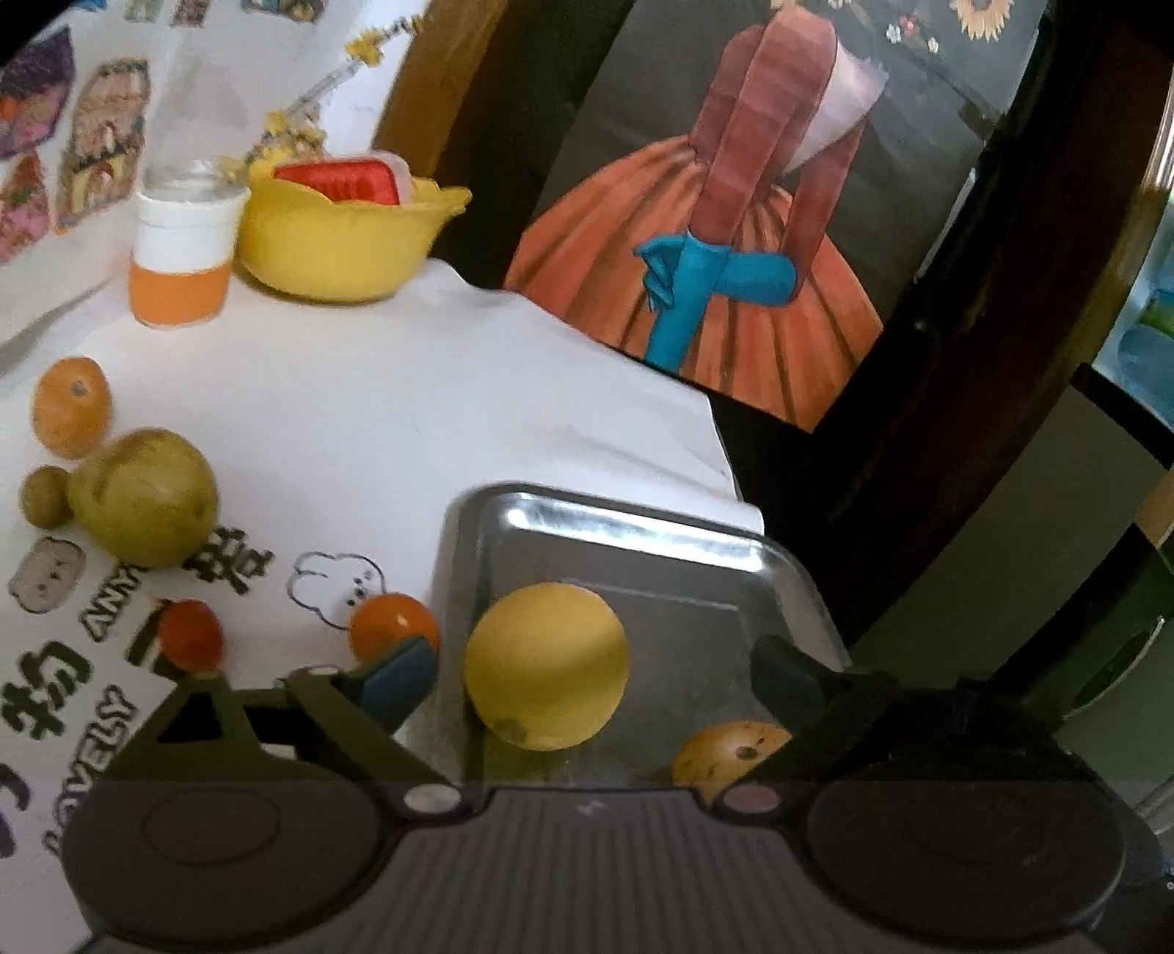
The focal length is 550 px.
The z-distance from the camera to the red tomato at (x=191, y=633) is 13.9 centimetres.
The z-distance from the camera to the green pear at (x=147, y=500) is 13.9 centimetres.
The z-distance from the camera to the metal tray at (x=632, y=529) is 29.5 centimetres.
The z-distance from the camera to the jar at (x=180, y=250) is 23.8 centimetres.
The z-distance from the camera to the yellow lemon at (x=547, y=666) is 16.2 centimetres.
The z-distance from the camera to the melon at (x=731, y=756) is 16.8 centimetres.
